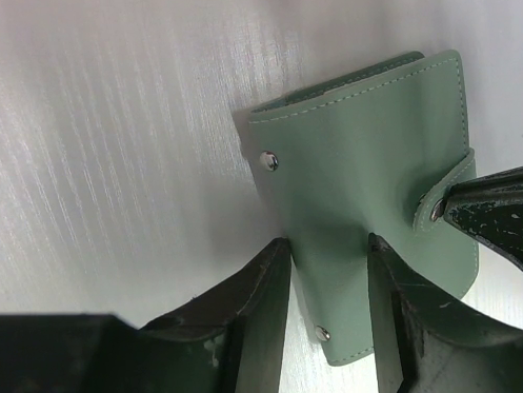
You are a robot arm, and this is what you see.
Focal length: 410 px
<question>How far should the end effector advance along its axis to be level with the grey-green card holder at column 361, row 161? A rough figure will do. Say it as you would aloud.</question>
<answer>Sixteen millimetres</answer>
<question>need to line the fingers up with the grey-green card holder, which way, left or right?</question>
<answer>Right</answer>
